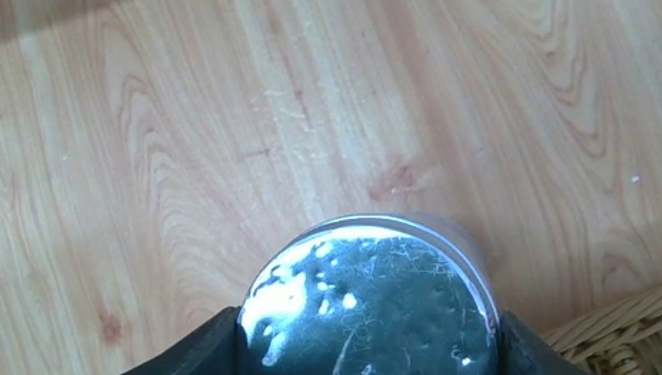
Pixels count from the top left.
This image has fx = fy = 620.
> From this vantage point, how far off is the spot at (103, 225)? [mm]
339 mm
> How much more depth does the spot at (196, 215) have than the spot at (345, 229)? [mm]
198 mm
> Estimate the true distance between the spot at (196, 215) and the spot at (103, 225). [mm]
52 mm
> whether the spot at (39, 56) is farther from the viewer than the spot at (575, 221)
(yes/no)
Yes
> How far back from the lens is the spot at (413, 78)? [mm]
316 mm
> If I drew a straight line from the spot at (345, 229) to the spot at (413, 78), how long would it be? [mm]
198 mm
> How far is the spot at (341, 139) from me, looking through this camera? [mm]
320 mm
